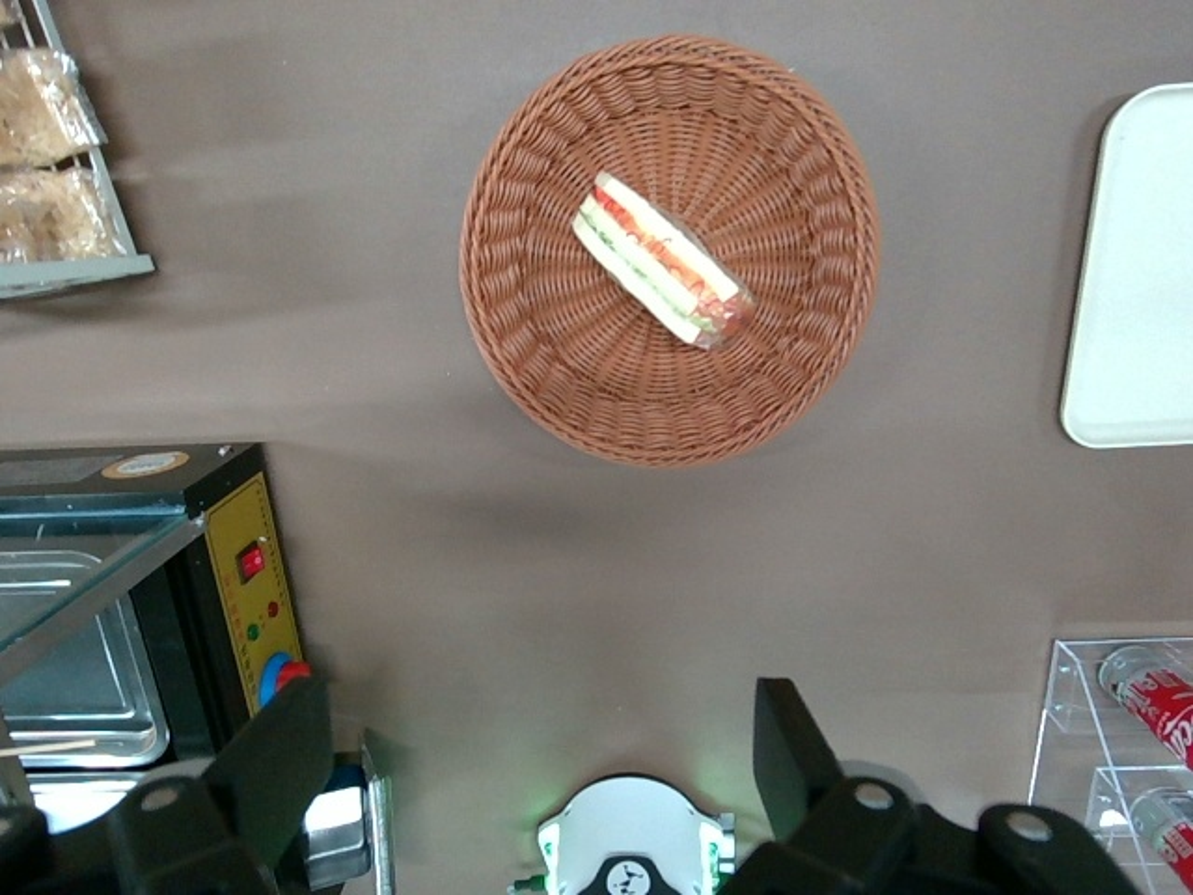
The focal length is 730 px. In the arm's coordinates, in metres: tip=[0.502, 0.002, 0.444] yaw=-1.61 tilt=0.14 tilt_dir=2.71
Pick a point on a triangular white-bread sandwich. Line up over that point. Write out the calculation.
Triangular white-bread sandwich: pixel (653, 256)
Going straight down, the gripper lands at: (612, 363)
Offset right in the picture ≈ 0.030 m
Offset up in the picture ≈ 0.084 m
Picture right, in the arm's axes = (cos(yaw), sin(yaw)) = (cos(-1.61), sin(-1.61)) = (-0.039, -0.999)
Picture up, in the arm's axes = (-sin(yaw), cos(yaw)) = (0.999, -0.039)
Move = offset right × picture right + offset up × picture up = 0.030 × (-0.039, -0.999) + 0.084 × (0.999, -0.039) = (0.083, -0.033) m
Goal = tip + move = (0.502, 0.002) + (0.083, -0.033) = (0.585, -0.031) m
Length of the move = √(0.083² + (-0.033)²) = 0.089 m
Lined up before the move (within 0.02 m)? 0.089 ≥ 0.02, so no
